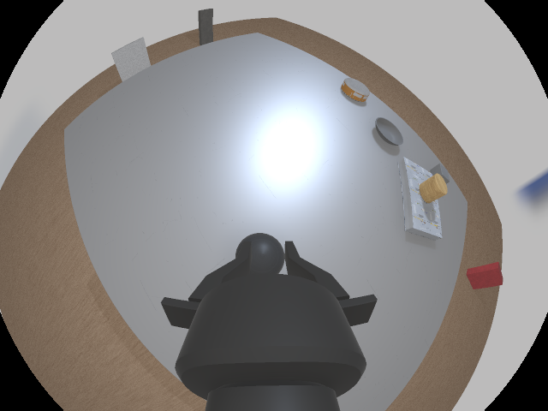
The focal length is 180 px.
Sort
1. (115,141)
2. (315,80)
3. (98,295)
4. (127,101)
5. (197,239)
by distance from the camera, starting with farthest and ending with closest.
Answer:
1. (98,295)
2. (315,80)
3. (127,101)
4. (115,141)
5. (197,239)

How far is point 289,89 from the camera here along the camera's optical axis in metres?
0.391

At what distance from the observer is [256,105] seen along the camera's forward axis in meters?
0.349

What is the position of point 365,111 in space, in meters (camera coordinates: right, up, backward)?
(0.252, 0.259, -0.416)

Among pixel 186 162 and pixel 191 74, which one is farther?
pixel 191 74

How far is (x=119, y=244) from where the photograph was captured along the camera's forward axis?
210 mm

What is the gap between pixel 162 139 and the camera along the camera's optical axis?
285 millimetres

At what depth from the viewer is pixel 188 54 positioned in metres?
0.418

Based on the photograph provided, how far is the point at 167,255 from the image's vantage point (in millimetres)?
222

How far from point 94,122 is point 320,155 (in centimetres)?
57.2

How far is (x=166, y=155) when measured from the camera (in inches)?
10.85

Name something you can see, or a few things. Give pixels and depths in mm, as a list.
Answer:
- cube (441,171): 342 mm
- bowl (389,132): 397 mm
- can (354,90): 397 mm
- cylinder (433,188): 275 mm
- ball (265,253): 189 mm
- book (413,204): 298 mm

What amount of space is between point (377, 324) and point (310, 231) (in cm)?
20.6

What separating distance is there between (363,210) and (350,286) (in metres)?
0.134

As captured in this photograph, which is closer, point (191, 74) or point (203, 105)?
point (203, 105)

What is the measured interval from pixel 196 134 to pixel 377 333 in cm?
47.8

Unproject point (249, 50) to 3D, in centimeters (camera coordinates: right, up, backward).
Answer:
(-8.2, 52.1, -45.8)

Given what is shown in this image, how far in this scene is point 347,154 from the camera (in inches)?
13.35
